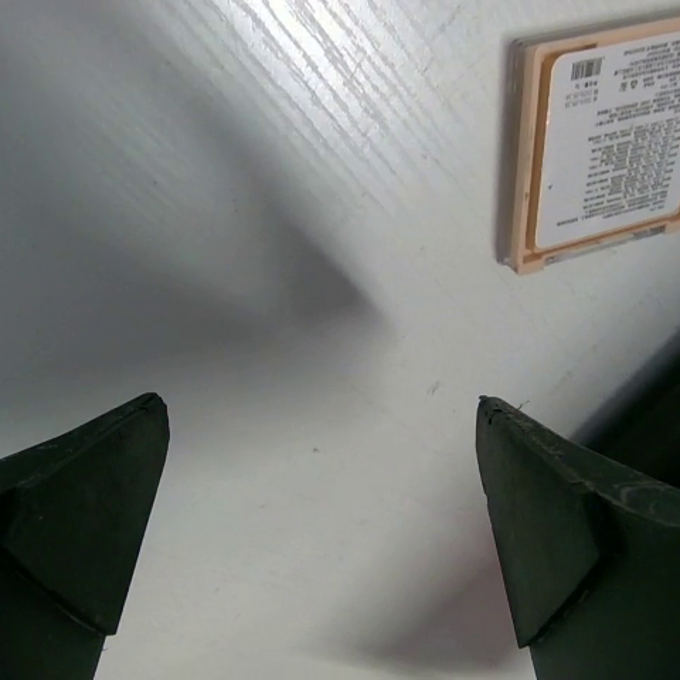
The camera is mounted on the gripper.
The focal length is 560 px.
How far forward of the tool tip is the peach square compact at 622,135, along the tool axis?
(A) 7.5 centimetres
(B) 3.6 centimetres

A

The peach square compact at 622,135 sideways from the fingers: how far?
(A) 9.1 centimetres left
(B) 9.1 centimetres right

B

